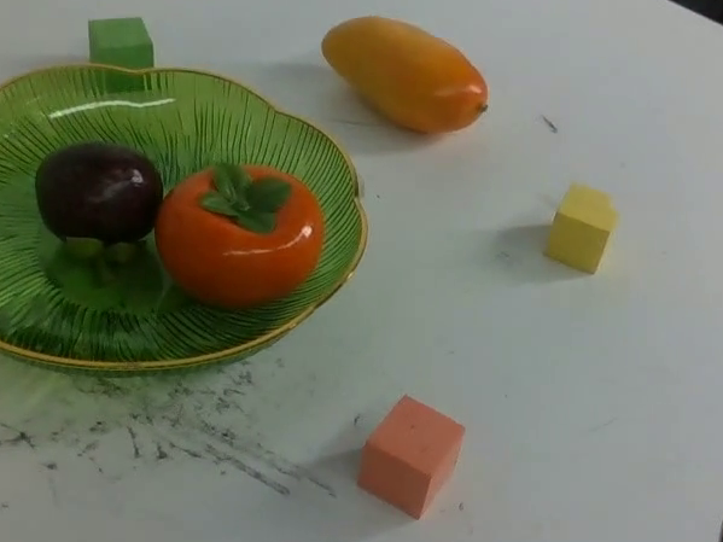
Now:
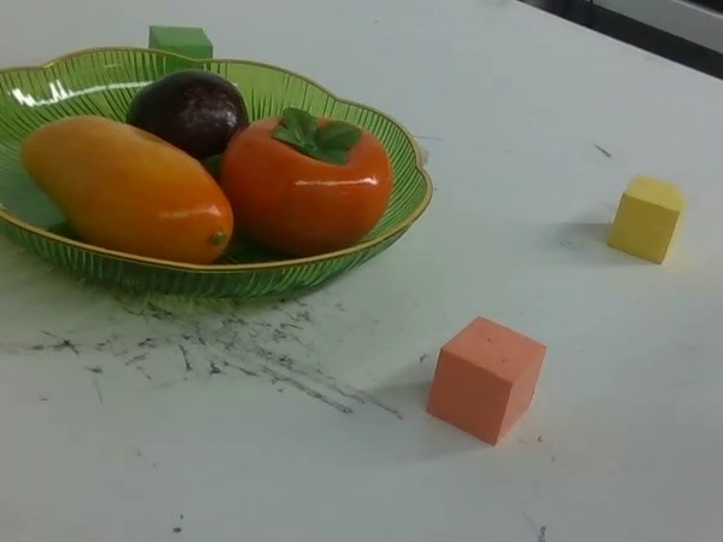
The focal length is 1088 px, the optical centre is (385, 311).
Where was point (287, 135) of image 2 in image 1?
[217, 200]
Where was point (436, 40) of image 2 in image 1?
out of view
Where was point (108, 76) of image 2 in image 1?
[46, 107]
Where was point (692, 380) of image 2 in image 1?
[609, 414]
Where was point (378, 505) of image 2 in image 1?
out of view
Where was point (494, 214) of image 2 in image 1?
[435, 218]
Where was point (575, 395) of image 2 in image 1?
[496, 444]
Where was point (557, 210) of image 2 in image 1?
[498, 206]
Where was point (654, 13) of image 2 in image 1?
out of view
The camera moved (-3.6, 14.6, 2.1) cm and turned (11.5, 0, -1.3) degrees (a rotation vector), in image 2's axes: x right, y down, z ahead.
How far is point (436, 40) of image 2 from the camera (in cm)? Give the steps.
Match in image 1: out of view, so can't triangulate
Depth ≈ 97.9 cm
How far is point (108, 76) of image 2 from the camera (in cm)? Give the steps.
Match in image 1: (46, 107)
Lens distortion: small
Without the rotation = (46, 107) rotated by (-11.5, 0, 1.3) degrees = (54, 320)
Shift in y = 320 - 76 = 244 px
Pixels from centre = 320 - 311 = 9 px
Depth = (focal length · move down - pixels from centre · move ahead) / shift = (1088 · 14.6 - 9 · 2.1) / 244 = (15884.8 - 18.9) / 244 = 15865.9 / 244 = 65.0 cm
